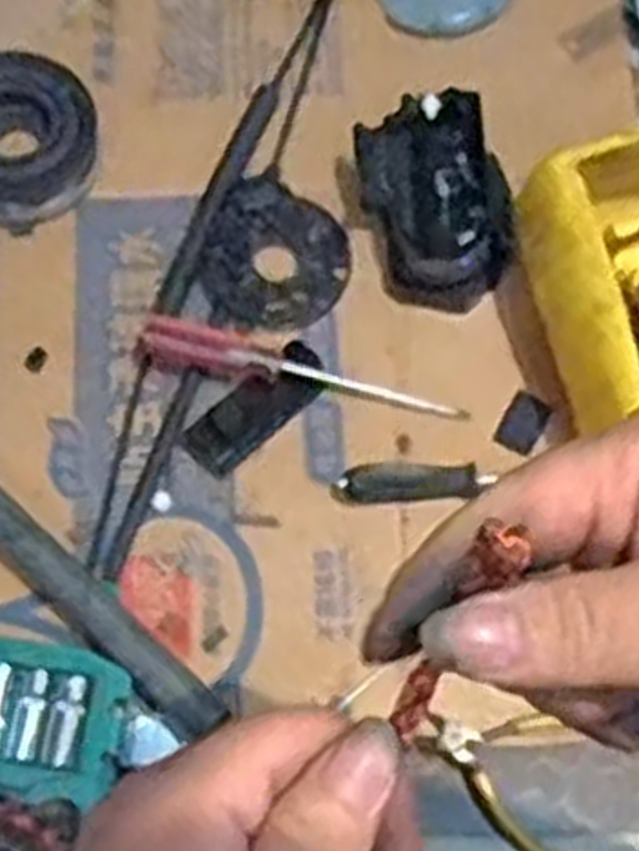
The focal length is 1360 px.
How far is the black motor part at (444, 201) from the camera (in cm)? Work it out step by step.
Edges: (403, 96), (472, 309)
Real size across the view ≈ 13.6 cm
Size in the image = sqrt((472 - 403)^2 + (309 - 96)^2) = 224 px
Distance = focal length * real size / size in the image = 1360 * 13.6 / 224 = 82.6 cm
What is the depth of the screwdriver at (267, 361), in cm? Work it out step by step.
Edges: (137, 346), (464, 410)
Real size across the view ≈ 19.9 cm
Size in the image = sqrt((464 - 137)^2 + (410 - 346)^2) = 333 px
Distance = focal length * real size / size in the image = 1360 * 19.9 / 333 = 81.3 cm
